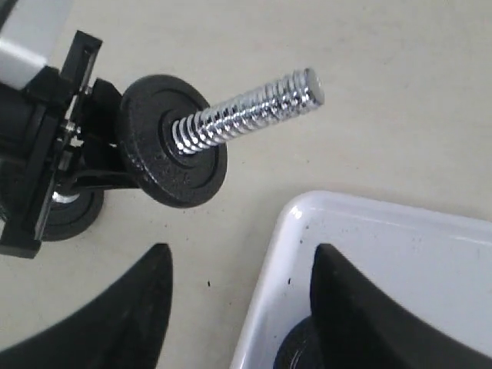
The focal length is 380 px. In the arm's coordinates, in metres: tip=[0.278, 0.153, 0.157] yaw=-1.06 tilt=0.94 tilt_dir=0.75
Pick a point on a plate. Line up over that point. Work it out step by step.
Plate: pixel (295, 349)
Where the gripper would land: (308, 336)
Gap right in the picture ≈ -0.009 m
Gap up in the picture ≈ -0.008 m
Picture right, in the arm's axes = (cos(yaw), sin(yaw)) = (cos(-1.06), sin(-1.06)) = (0.489, -0.872)
Picture up, in the arm's axes = (-sin(yaw), cos(yaw)) = (0.872, 0.489)
Move = gap right * picture right + gap up * picture up = -0.009 * (0.489, -0.872) + (-0.008) * (0.872, 0.489) = (-0.011, 0.004) m
Target = tip + move = (0.278, 0.153) + (-0.011, 0.004) = (0.267, 0.157) m
Distance to move = sqrt((-0.011)^2 + 0.004^2) = 0.012 m
Lined up already (within 0.02 m)? 0.012 < 0.02, so yes
